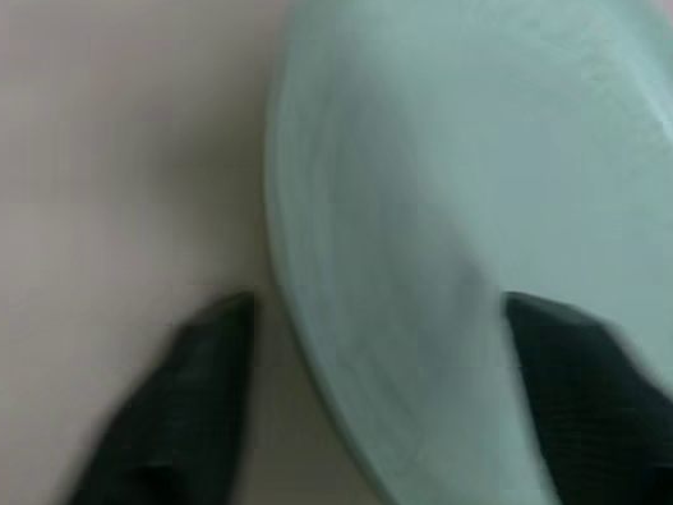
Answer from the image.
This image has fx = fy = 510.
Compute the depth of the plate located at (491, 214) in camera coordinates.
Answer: 13.3 centimeters
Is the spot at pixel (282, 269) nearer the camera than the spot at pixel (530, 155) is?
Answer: yes
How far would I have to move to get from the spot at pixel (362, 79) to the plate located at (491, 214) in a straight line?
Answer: 4.8 centimeters
